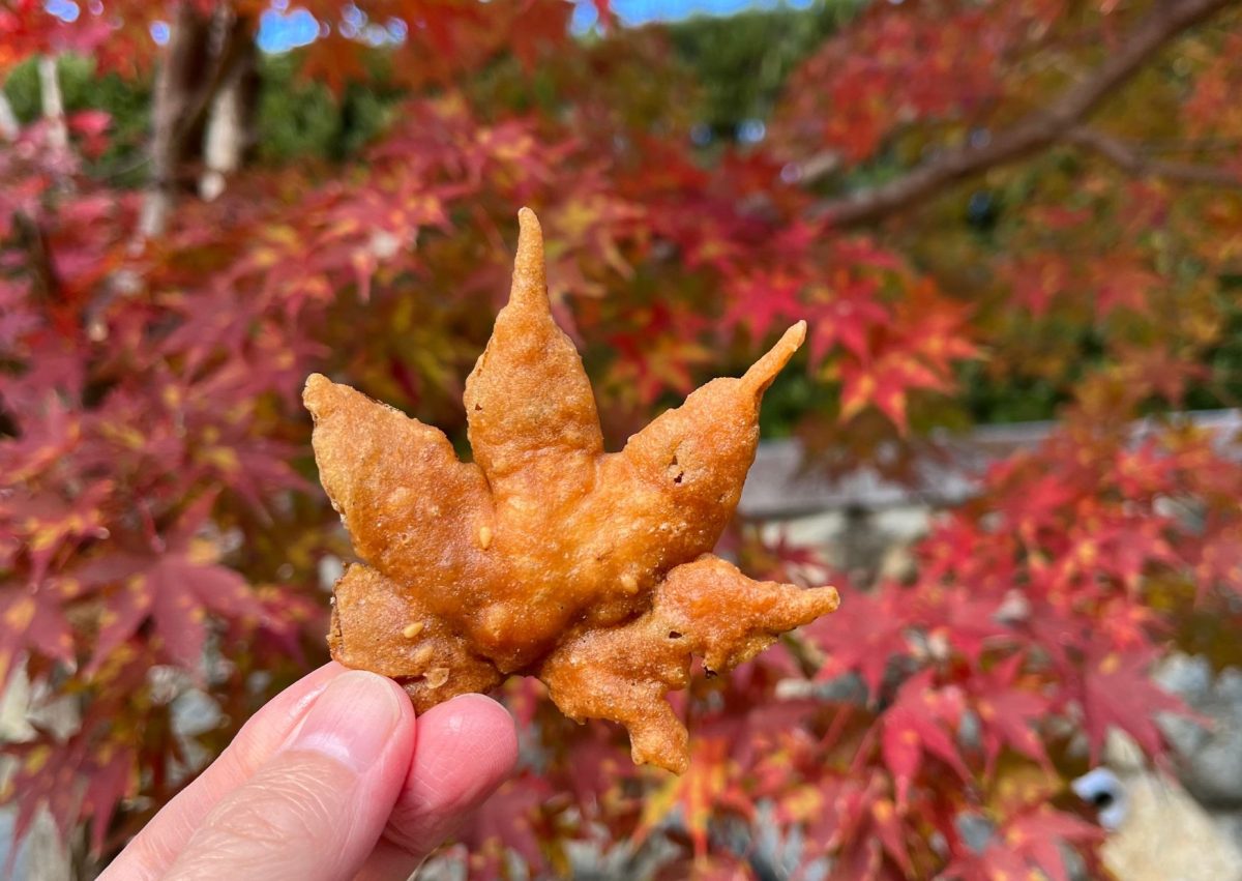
The maple leaf shape measures 7 cm across.
